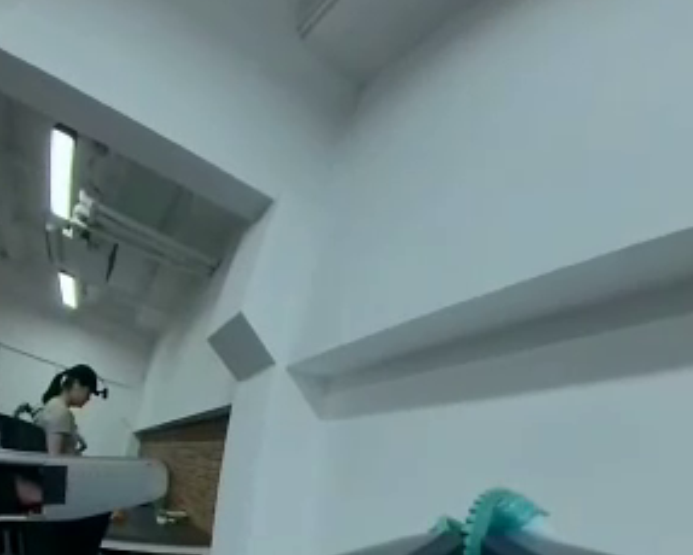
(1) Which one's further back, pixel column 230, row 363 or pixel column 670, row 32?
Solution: pixel column 230, row 363
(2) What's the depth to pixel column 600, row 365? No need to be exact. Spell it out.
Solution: twenty-one inches
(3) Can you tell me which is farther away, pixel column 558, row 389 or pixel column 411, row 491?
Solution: pixel column 411, row 491
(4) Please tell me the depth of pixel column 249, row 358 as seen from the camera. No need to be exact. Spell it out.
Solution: fifty-three inches
